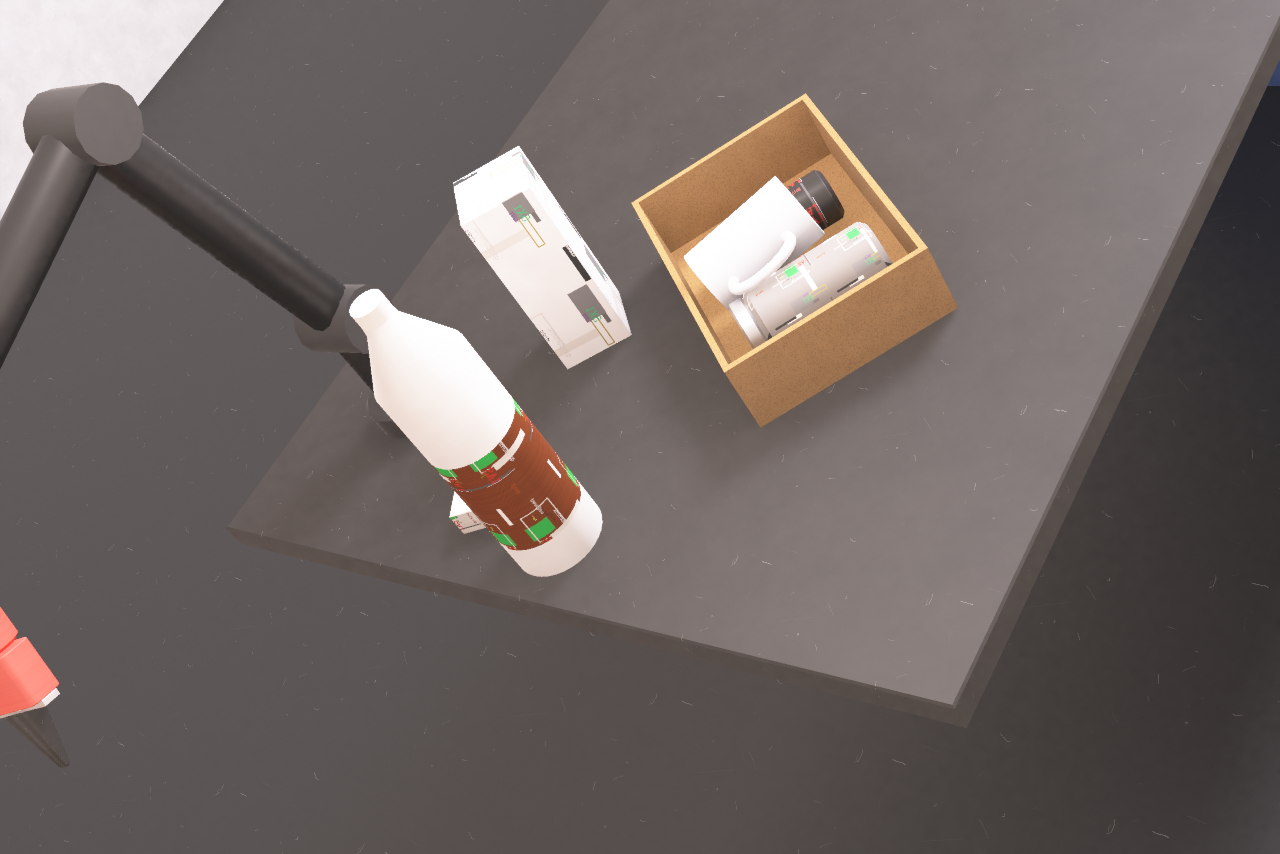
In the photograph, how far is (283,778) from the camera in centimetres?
269.0

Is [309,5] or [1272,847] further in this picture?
[309,5]

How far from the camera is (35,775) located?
2.99 meters

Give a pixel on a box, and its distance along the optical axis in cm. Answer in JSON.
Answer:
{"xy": [541, 257], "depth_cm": 160.1}

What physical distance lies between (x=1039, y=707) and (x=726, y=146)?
2.862 feet

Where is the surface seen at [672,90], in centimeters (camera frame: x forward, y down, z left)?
(193.4, -37.9, -3.7)

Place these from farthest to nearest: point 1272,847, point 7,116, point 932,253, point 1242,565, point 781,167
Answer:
1. point 7,116
2. point 1242,565
3. point 1272,847
4. point 781,167
5. point 932,253

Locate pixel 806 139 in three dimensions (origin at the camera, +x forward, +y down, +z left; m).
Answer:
(1.695, -0.284, -0.164)

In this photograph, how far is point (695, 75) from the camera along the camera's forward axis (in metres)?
1.93

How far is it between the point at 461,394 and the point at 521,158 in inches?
12.33

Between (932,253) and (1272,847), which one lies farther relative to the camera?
(1272,847)

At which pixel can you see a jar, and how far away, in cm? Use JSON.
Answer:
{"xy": [809, 283], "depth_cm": 149.2}

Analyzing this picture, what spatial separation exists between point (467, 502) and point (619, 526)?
0.14 m

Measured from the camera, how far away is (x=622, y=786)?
2360 mm

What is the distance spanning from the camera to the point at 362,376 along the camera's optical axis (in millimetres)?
1710

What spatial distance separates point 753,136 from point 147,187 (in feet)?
1.89

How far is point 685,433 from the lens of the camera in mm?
1549

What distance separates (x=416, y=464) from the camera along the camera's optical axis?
1708 millimetres

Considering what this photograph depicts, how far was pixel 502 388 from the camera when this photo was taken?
4.670 feet
